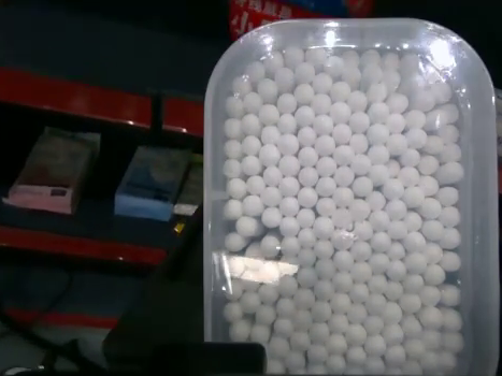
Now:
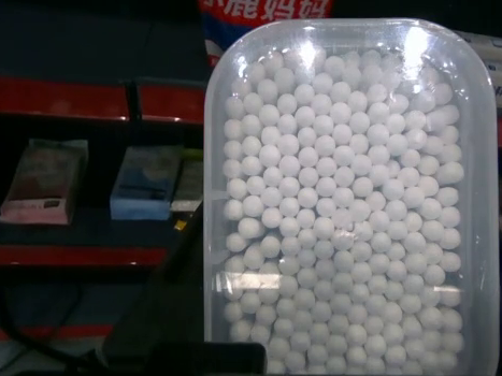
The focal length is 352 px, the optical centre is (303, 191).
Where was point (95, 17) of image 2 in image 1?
[131, 28]
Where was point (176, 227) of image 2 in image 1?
[176, 229]
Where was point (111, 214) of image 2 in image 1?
[115, 209]
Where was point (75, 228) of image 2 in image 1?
[79, 219]
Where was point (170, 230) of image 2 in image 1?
[170, 231]
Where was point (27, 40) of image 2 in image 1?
[67, 43]
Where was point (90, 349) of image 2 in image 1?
[74, 338]
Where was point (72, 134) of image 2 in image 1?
[87, 127]
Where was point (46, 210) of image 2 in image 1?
[52, 197]
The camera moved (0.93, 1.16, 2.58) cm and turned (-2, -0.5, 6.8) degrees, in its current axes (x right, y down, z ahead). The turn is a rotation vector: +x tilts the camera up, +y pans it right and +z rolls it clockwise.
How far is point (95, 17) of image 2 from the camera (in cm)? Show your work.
In image 1: (131, 28)
Lens distortion: small
With the camera's turn undone = (131, 28) rotated by (2, 0.5, -6.8) degrees = (113, 35)
Shift in x = 113 - 95 = 18 px
Pixels from centre = 113 - 303 = -190 px
Depth = (focal length * move right - pixels from centre * move ahead) / shift = (352 * 0.93 - (-190) * 2.58) / 18 = (327.36 - (-490.2)) / 18 = 817.56 / 18 = 45.4 cm
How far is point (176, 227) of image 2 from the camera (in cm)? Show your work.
In image 1: (176, 229)
Lens distortion: small
With the camera's turn undone = (176, 229) rotated by (2, 0.5, -6.8) degrees = (185, 231)
Shift in x = 185 - 176 = 9 px, too small to triangulate
Depth by eye ~ 75.6 cm
